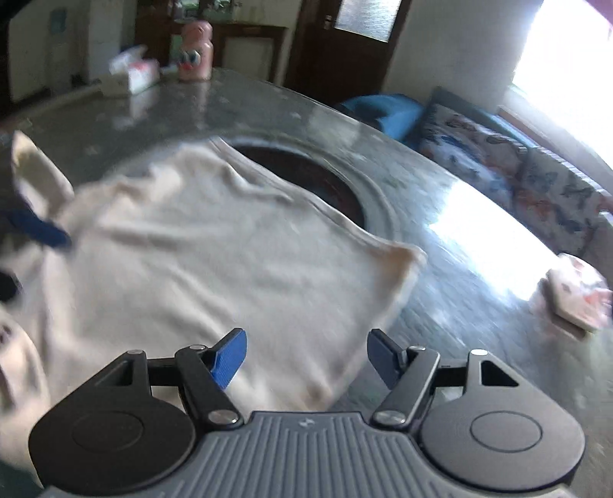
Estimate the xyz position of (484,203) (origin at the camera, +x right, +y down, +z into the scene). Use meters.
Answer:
(0.301, -0.104, 0.406)

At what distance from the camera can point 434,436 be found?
0.047m

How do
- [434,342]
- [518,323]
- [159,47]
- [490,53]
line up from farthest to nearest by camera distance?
[159,47] > [490,53] > [518,323] > [434,342]

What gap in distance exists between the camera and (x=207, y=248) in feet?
0.718

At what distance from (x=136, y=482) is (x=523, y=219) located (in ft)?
5.822

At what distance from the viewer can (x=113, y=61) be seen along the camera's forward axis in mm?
370

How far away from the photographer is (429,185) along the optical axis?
387 millimetres

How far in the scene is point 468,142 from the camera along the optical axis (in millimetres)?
1309

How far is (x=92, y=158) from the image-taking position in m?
0.271

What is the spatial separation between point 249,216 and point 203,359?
0.597 feet

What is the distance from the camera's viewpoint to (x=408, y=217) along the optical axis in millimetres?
314

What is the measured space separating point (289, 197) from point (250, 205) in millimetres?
42

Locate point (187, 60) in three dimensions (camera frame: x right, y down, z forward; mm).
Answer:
(-271, -467, 481)

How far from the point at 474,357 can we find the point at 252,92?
0.612m

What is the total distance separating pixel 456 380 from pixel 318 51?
2575 mm

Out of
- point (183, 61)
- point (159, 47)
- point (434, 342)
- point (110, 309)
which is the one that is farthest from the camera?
point (159, 47)

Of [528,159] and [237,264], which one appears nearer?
[237,264]

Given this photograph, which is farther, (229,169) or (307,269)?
(229,169)

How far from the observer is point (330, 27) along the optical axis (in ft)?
5.683

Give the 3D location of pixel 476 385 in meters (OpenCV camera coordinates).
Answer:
(0.046, 0.033, 0.063)

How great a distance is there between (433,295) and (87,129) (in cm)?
53.9

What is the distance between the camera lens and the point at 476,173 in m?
1.235
